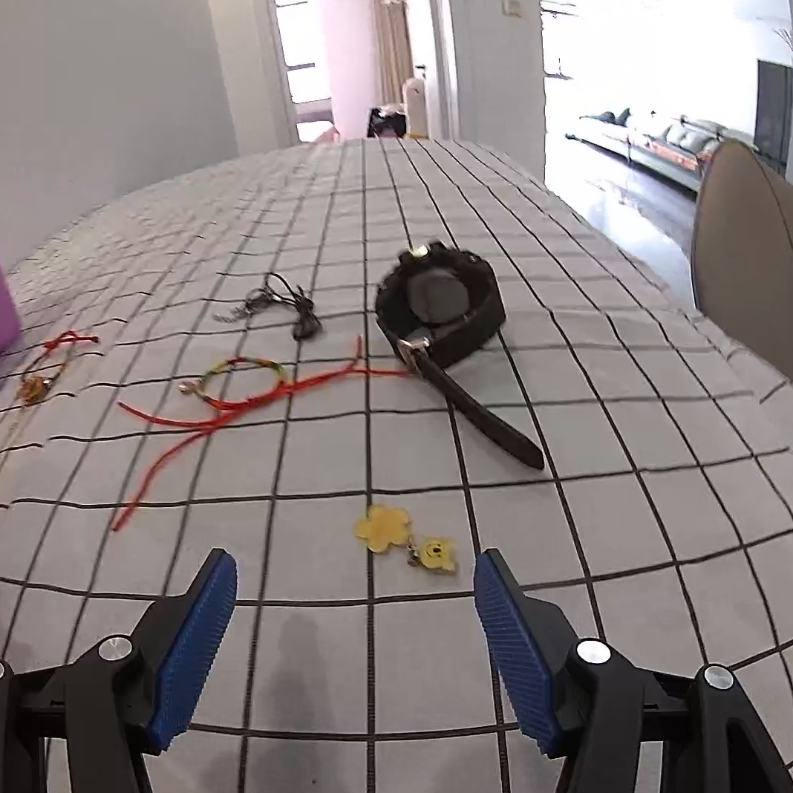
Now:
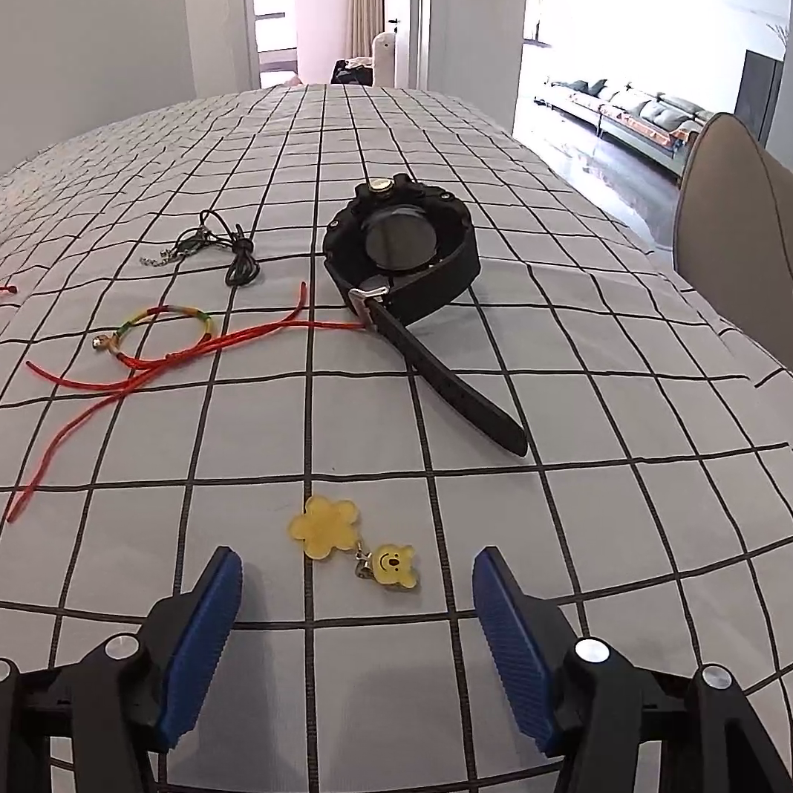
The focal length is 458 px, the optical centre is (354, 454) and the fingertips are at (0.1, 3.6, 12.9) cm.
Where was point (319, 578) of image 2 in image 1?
[379, 566]
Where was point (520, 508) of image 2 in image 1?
[540, 511]
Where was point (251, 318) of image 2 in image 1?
[317, 367]
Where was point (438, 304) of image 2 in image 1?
[471, 349]
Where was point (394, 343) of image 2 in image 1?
[435, 384]
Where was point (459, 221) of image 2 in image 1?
[485, 280]
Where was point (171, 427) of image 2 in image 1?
[255, 455]
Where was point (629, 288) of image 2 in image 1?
[641, 324]
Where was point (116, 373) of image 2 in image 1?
[204, 412]
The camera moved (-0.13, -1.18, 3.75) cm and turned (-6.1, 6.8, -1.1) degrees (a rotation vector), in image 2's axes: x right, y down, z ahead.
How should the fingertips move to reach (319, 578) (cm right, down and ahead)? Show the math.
Same point in image 1: (379, 566)
Lens distortion: small
With the camera's turn undone = (379, 566) rotated by (6.1, -6.8, 1.1) degrees = (323, 515)
Shift in y = 515 - 578 = -63 px
Pixels from centre = 515 - 454 = 61 px
Depth = (focal length × move down - pixels from centre × move ahead) / shift = (458 × (-1.18) - 61 × 3.75) / (-63) = (-540.44 - 228.75) / (-63) = -769.19 / (-63) = 12.2 cm
Right of the camera = (x - centre x) × depth / focal length = (319 - 354) × 12.2 / 458 = -0.9 cm
Down from the camera = (y - centre y) × depth / focal length = (578 - 454) × 12.2 / 458 = 3.3 cm
From the fingertips = (right, down, depth) - fingertips = (-0.9, 3.3, 12.2) - (0.1, 3.6, 12.9) = (-1.0, -0.3, -0.7) cm
Would closing now pinch that exact spot? yes
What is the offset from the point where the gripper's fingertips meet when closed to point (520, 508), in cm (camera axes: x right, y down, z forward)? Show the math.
Same point in image 1: (540, 511)
Lens distortion: small
With the camera's turn undone = (540, 511) rotated by (6.1, -6.8, 1.1) degrees = (478, 464)
Shift in y = 464 - 508 = -44 px
Pixels from centre = 464 - 454 = 10 px
Depth = (focal length × move down - pixels from centre × move ahead) / shift = (458 × (-1.18) - 10 × 3.75) / (-44) = (-540.44 - 37.5) / (-44) = -577.94 / (-44) = 13.1 cm
Right of the camera ≈ 5.0 cm
Down from the camera ≈ 1.6 cm
From the fingertips = (right, down, depth) - fingertips = (5.0, 1.6, 13.1) - (0.1, 3.6, 12.9) = (4.9, -2.0, 0.2) cm
Would closing now pinch that exact spot? no
